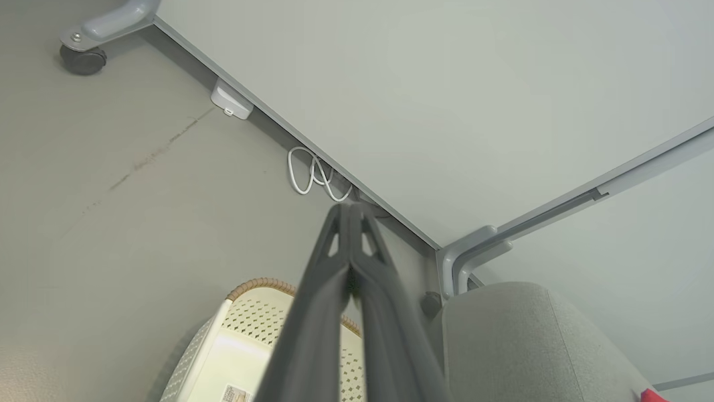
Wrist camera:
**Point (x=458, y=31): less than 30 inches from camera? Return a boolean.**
True

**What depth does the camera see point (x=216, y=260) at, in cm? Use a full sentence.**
Point (x=216, y=260) appears at a camera distance of 56.2 centimeters.

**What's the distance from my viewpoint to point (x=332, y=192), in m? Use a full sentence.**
Point (x=332, y=192) is at a depth of 0.871 meters.

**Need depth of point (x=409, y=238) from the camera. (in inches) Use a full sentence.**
The camera is separated from point (x=409, y=238) by 40.2 inches.

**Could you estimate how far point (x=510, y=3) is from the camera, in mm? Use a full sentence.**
From where the picture was taken, point (x=510, y=3) is about 542 millimeters away.

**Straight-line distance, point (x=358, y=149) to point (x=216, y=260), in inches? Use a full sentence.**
Going straight from point (x=358, y=149) to point (x=216, y=260) covers 15.7 inches.

